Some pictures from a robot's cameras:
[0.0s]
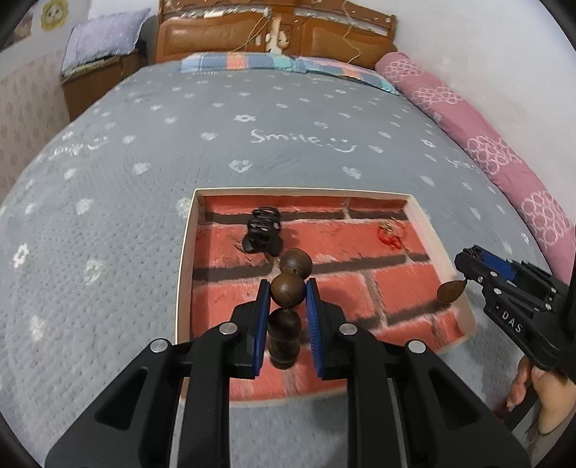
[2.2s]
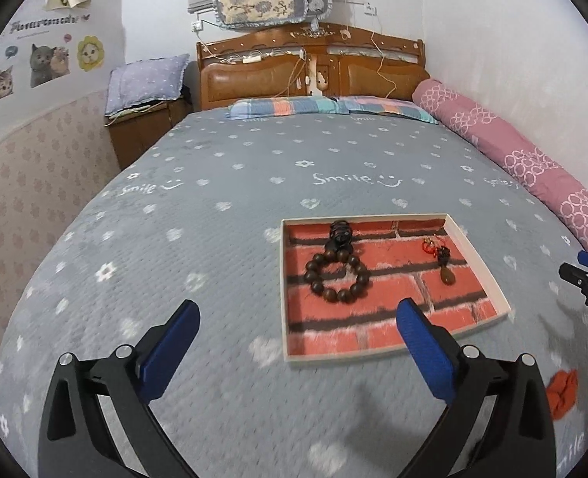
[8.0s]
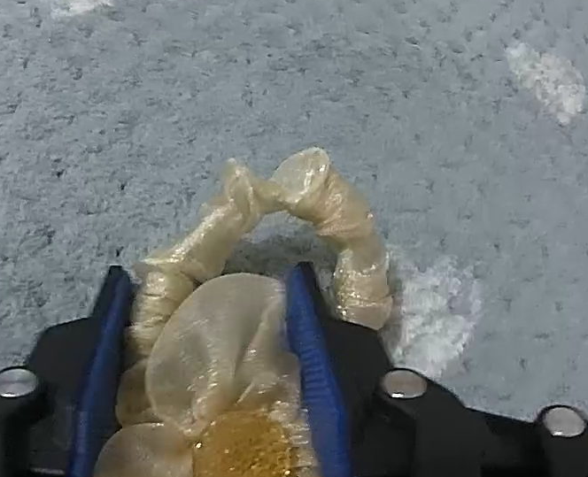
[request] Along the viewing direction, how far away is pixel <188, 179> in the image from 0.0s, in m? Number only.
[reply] 0.334
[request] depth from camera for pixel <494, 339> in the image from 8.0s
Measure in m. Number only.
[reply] 0.141
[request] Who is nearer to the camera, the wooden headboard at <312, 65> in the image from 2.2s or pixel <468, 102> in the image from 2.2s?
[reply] pixel <468, 102> in the image from 2.2s
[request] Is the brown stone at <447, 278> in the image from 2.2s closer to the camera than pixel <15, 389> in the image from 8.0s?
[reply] No.
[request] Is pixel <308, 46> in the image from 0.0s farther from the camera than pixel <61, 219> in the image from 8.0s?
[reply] Yes.
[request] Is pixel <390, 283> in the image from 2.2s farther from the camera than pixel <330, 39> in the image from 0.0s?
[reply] No.
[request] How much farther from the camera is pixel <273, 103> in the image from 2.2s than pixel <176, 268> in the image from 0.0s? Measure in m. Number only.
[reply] 0.996
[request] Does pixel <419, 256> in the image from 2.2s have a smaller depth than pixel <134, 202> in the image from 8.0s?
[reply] No.
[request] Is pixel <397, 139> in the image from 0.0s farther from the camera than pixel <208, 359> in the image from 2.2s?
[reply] Yes.
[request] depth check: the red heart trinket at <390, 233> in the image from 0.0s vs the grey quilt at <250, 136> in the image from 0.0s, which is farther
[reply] grey quilt
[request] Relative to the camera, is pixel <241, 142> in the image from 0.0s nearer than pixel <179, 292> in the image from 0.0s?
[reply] No.
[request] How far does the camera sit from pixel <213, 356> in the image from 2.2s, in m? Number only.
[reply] 0.259
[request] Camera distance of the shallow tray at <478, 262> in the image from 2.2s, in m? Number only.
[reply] 0.321
